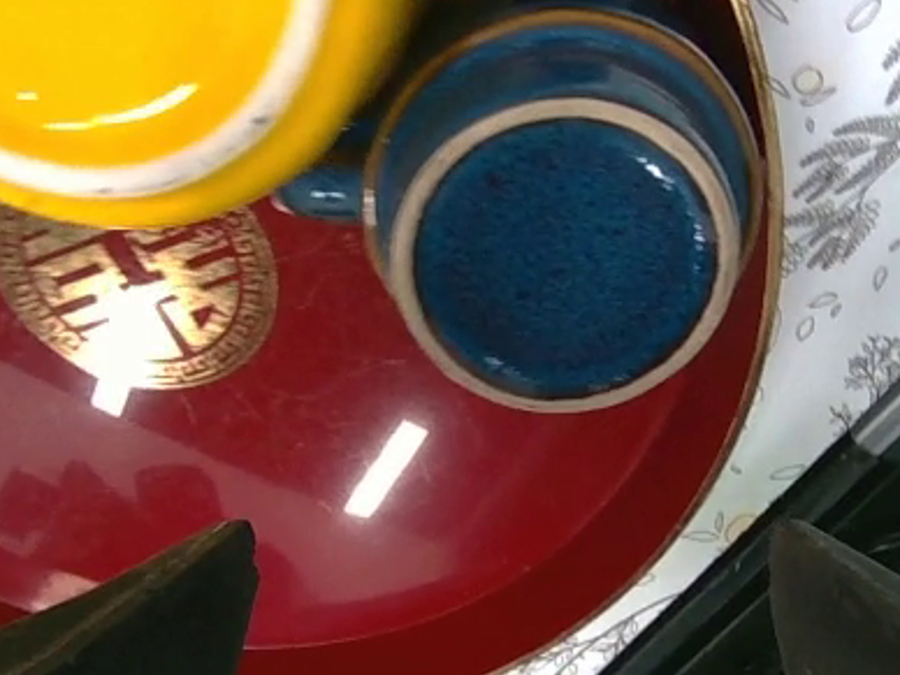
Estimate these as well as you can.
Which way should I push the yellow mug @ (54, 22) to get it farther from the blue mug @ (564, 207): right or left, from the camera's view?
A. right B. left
B

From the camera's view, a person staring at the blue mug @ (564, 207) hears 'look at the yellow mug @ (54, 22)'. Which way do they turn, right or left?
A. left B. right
A

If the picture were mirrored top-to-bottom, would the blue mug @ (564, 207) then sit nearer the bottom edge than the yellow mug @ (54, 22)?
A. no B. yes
A

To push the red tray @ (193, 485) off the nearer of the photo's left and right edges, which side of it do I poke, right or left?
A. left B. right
B

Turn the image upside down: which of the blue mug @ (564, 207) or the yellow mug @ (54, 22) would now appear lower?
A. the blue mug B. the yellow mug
B

